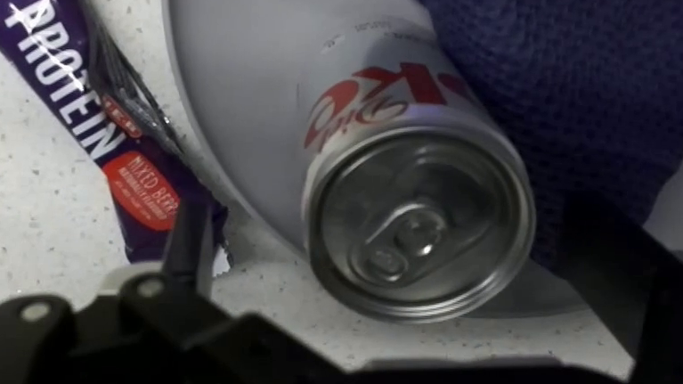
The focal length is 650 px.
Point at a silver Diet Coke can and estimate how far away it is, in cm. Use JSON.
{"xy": [418, 208], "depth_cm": 15.3}
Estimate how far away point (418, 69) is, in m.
0.175
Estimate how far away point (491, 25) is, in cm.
19.4
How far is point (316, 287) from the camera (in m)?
0.288
